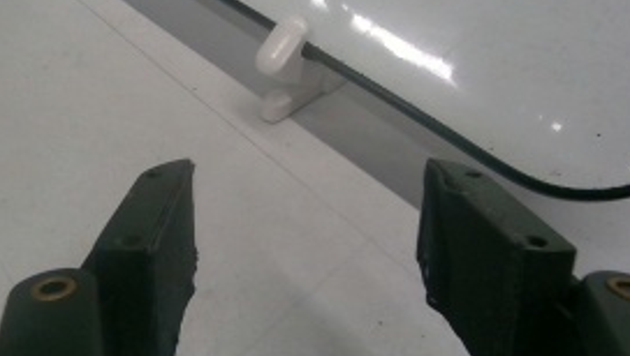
1. depth of pixel (x=334, y=322)
Measure in centimeters. Roughly is fine.
Somewhere near 15 centimetres.
2. between pixel (x=218, y=24) and pixel (x=566, y=315) which is further from camera
Looks like pixel (x=218, y=24).
3. Tell me how far into the scene pixel (x=149, y=52) sits, measured from the camera. Measure in centimeters. Roughly is fine.
Roughly 22 centimetres.
4. i need the depth for pixel (x=260, y=86)
Measure in centimeters. Roughly is fine.
I'd estimate 20 centimetres.
5. How much distance separates the camera from pixel (x=469, y=146)? Measure in centimeters. Roughly is fine.
Roughly 15 centimetres.
6. distance from camera to pixel (x=311, y=250)? Measure in centimeters. Roughly is fine.
It's 16 centimetres away.
7. What is the true 3D distance from pixel (x=260, y=86) to pixel (x=218, y=24)? Measure in centimeters. Roughly is fine.
Best guess: 5 centimetres.
